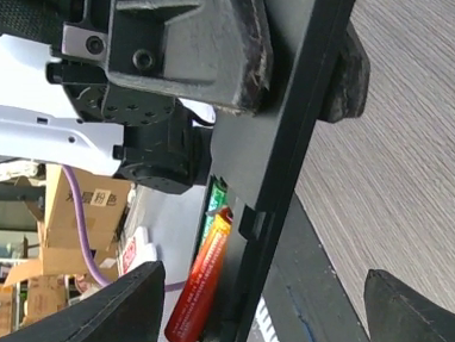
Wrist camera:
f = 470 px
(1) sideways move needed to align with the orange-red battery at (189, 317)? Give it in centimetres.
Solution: 2.0 centimetres left
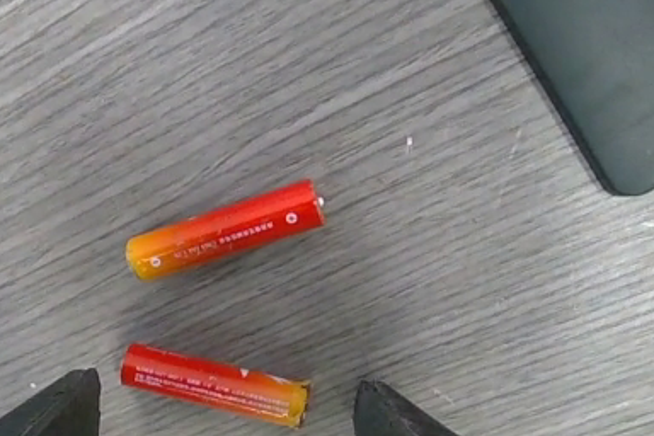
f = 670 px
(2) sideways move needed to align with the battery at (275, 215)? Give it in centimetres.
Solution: 1.0 centimetres right
